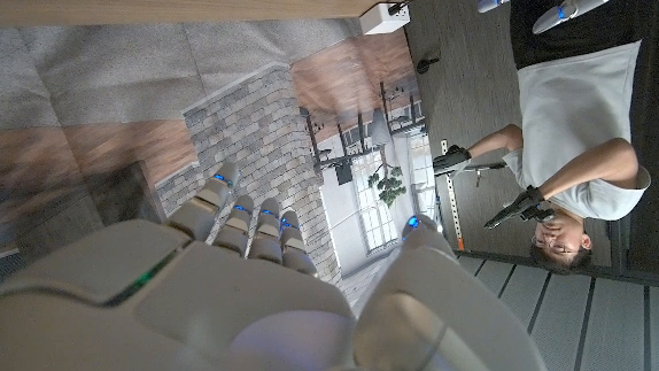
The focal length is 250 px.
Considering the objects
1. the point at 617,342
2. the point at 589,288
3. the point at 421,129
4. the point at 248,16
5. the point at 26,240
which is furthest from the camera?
the point at 589,288

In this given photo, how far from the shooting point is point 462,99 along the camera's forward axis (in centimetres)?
184.7

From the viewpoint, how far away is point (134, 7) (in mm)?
368

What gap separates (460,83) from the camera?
5.983 feet

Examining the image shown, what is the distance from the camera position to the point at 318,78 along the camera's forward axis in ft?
2.291

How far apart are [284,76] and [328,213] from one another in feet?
1.137

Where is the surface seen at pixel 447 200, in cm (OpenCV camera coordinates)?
(97.5, 12.2, 218.0)

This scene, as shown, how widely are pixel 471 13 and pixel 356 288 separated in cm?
175.5

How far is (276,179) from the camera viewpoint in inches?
23.66

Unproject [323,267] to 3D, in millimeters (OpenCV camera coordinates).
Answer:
(-19, 209, 691)

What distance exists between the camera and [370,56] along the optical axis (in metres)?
0.837

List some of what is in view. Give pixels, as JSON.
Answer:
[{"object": "person", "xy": [581, 134]}]

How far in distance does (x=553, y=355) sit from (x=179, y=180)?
5.775 ft

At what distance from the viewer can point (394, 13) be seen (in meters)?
0.720

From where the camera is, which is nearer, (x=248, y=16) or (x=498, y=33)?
(x=248, y=16)

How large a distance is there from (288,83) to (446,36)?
62.92 inches

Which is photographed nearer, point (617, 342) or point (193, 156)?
point (193, 156)

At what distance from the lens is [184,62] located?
0.469m
